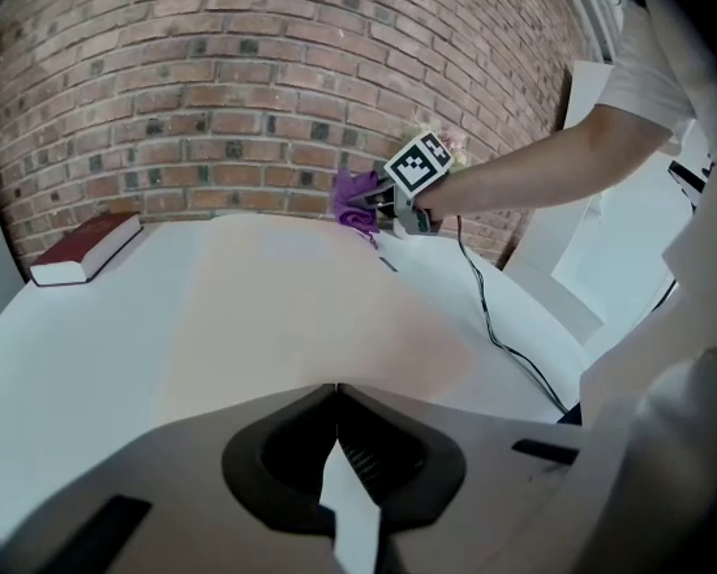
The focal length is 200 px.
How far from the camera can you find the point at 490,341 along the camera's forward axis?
0.312 meters

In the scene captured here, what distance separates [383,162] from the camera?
510 millimetres

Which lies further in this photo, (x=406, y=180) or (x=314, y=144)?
(x=314, y=144)

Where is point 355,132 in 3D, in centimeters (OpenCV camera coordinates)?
(-0.1, -39.6, 43.3)

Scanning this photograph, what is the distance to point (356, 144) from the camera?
453 millimetres

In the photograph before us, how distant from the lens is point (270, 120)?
344mm

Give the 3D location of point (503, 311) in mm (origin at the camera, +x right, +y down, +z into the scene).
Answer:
(341, 55, 412)

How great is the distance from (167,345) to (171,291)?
0.327 ft

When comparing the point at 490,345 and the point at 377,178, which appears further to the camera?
the point at 377,178

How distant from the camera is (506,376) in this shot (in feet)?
0.834

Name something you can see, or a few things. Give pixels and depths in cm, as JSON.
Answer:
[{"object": "cloth", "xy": [348, 195], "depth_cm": 38.3}]

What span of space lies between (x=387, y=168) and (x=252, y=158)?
1.089 feet

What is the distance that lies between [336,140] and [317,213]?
0.200 metres

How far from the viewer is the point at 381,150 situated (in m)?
0.487

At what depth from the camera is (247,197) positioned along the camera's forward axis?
42.7cm

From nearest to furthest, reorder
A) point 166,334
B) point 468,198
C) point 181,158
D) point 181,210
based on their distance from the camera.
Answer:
point 166,334
point 468,198
point 181,158
point 181,210

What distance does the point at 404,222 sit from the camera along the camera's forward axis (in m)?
0.355

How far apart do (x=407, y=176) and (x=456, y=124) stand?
0.506 metres
